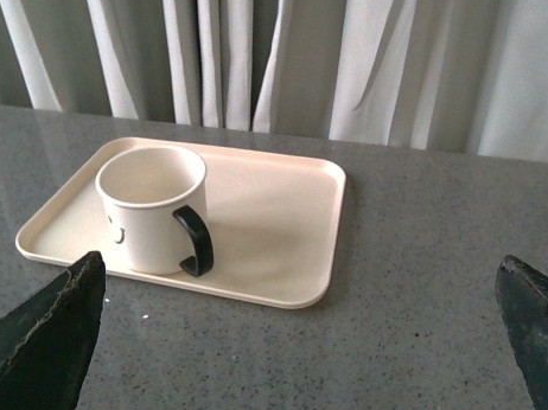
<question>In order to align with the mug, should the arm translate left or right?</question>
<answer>left</answer>
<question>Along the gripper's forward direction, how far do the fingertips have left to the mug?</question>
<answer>316 mm</answer>
